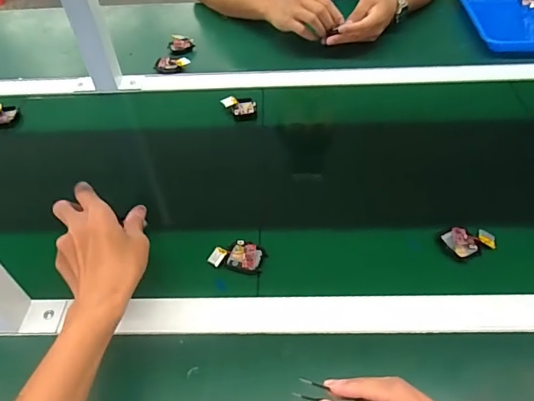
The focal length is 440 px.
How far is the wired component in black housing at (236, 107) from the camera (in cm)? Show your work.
Edges: (220, 102), (256, 108)
Real size ≈ 5.9 cm
Apparent size = √((256 - 220)² + (108 - 102)²) = 36 px
Distance from the camera = focal length · real size / apparent size = 440 · 5.9 / 36 = 72.1 cm
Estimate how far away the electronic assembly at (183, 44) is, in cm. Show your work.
Edges: (167, 45), (195, 45)
Real size ≈ 5.3 cm
Apparent size = 195 - 167 = 28 px
Distance from the camera = focal length · real size / apparent size = 440 · 5.3 / 28 = 83.3 cm
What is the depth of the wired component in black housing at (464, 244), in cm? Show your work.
Edges: (447, 247), (491, 233)
Real size ≈ 5.5 cm
Apparent size = √((491 - 447)² + (247 - 233)²) = 46 px
Distance from the camera = focal length · real size / apparent size = 440 · 5.5 / 46 = 52.6 cm
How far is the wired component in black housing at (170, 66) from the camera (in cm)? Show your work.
Edges: (155, 63), (190, 63)
Real size ≈ 6.4 cm
Apparent size = 190 - 155 = 35 px
Distance from the camera = focal length · real size / apparent size = 440 · 6.4 / 35 = 80.5 cm
